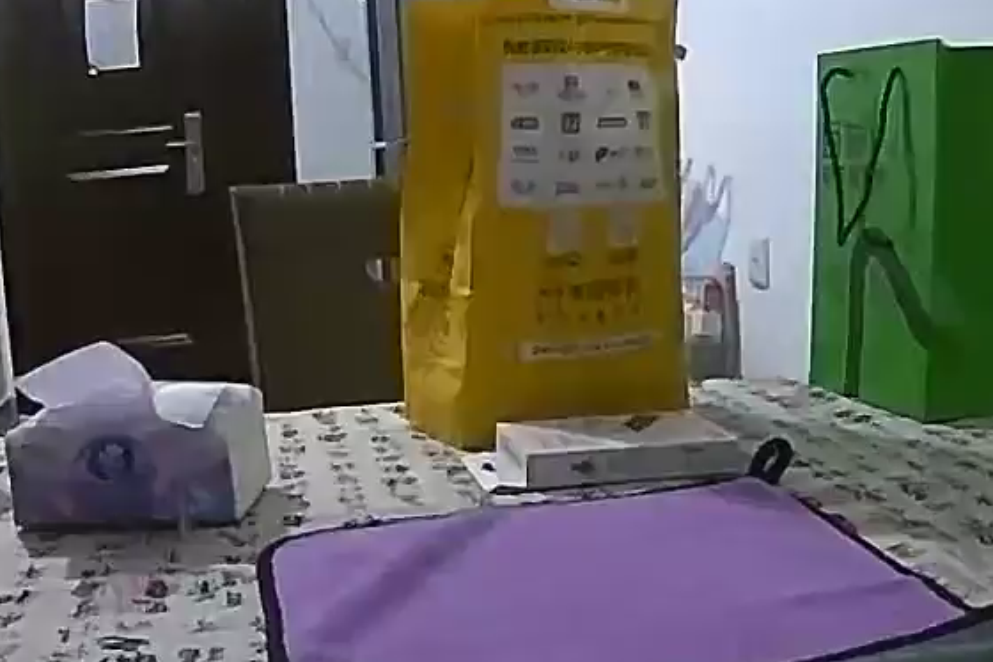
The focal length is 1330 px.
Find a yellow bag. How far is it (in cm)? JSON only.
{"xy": [545, 206], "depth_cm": 83.9}
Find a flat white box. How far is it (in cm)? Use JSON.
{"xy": [616, 449], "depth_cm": 77.0}
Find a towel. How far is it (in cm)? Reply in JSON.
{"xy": [633, 632], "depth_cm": 53.6}
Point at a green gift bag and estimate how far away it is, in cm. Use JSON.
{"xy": [921, 228], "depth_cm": 87.8}
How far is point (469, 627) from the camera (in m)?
0.550
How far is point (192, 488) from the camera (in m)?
0.723
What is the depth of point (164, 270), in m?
4.986
